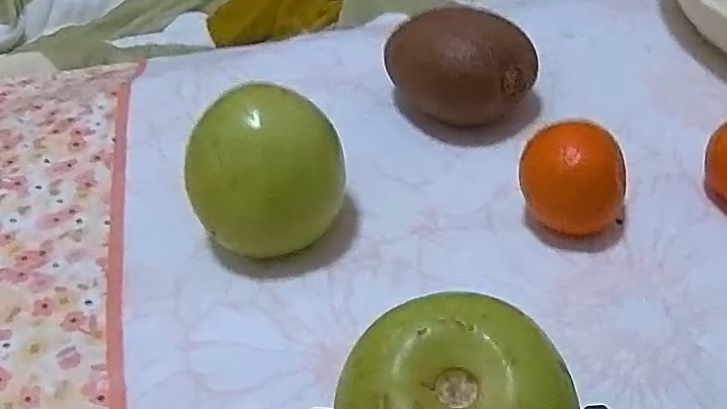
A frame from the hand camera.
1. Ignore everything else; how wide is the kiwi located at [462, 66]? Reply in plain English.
That'd be about 53 mm.
